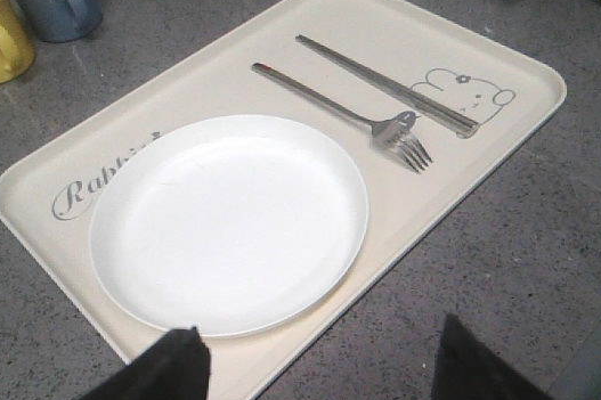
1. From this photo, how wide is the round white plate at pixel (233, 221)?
18.1 cm.
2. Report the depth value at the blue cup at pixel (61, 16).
50.8 cm.
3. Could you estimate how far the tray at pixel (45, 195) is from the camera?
41.5 cm.
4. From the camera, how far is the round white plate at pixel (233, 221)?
38.5 cm.
